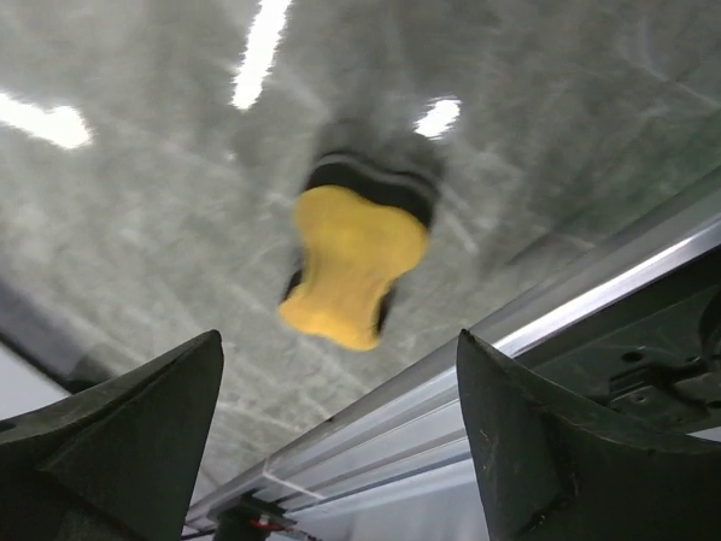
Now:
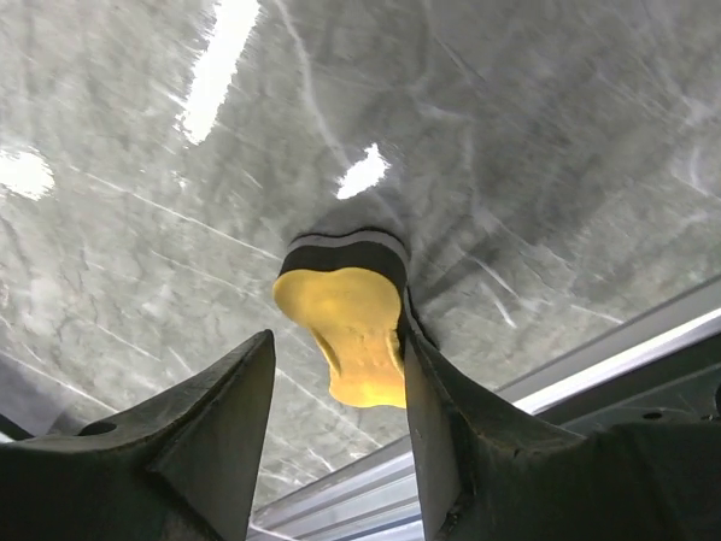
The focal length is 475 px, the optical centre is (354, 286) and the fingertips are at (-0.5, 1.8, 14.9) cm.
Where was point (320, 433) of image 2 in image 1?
[307, 374]
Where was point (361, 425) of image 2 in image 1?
[344, 367]
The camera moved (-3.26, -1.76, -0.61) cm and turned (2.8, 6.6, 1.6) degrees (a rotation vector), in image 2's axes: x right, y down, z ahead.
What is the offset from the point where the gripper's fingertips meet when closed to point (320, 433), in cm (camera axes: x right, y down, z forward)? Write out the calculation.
Match in image 1: (307, 374)
Lens distortion: small
Without the rotation = (307, 374) rotated by (-2.8, -6.6, -1.6) degrees = (253, 402)
Shift in x = 253 - 320 = -67 px
Pixels from centre = 253 - 354 = -101 px
Depth = (focal length * move right - pixels from centre * move ahead) / shift = (475 * (-3.26) - (-101) * (-0.61)) / (-67) = (-1548.5 - 61.61) / (-67) = -1610.11 / (-67) = 24.0 cm
Right of the camera = (x - centre x) * depth / focal length = (320 - 354) * 24.0 / 475 = -1.7 cm
Down from the camera = (y - centre y) * depth / focal length = (433 - 286) * 24.0 / 475 = 7.4 cm
Offset = (right, down, depth) - fingertips = (-1.7, 7.4, 24.0) - (-0.5, 1.8, 14.9) = (-1.2, 5.6, 9.1) cm
Between the fingers? no
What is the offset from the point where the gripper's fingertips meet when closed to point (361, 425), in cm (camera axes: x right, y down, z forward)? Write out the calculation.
Match in image 1: (344, 367)
Lens distortion: small
Without the rotation = (344, 367) rotated by (-2.8, -6.6, -1.6) degrees = (291, 393)
Shift in x = 291 - 361 = -70 px
Pixels from centre = 291 - 354 = -63 px
Depth = (focal length * move right - pixels from centre * move ahead) / shift = (475 * (-3.26) - (-63) * (-0.61)) / (-70) = (-1548.5 - 38.43) / (-70) = -1586.93 / (-70) = 22.7 cm
Right of the camera = (x - centre x) * depth / focal length = (361 - 354) * 22.7 / 475 = 0.3 cm
Down from the camera = (y - centre y) * depth / focal length = (425 - 286) * 22.7 / 475 = 6.6 cm
Offset = (right, down, depth) - fingertips = (0.3, 6.6, 22.7) - (-0.5, 1.8, 14.9) = (0.8, 4.8, 7.8) cm
Between the fingers? no
